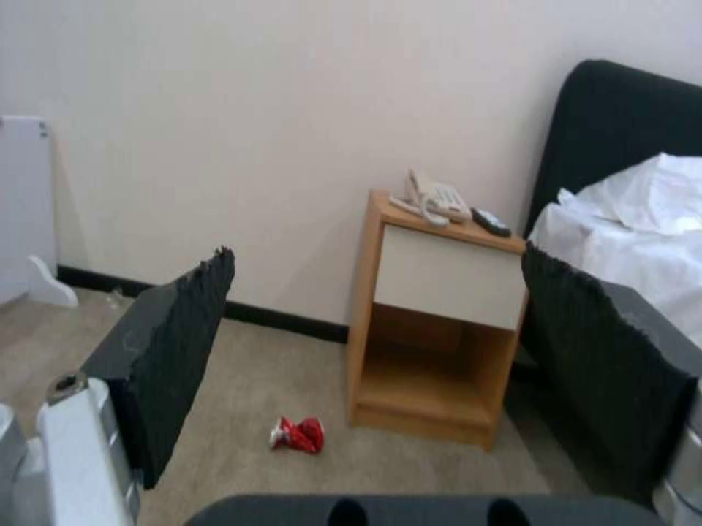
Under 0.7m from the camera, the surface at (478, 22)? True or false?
false
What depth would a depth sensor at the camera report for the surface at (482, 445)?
~1.014m
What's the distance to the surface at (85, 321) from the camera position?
~1.052m
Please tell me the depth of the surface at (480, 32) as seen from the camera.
~1.042m
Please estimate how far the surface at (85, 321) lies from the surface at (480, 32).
~1.342m
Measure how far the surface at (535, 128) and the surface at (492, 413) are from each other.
~0.671m
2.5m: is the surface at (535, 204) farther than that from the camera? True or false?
false
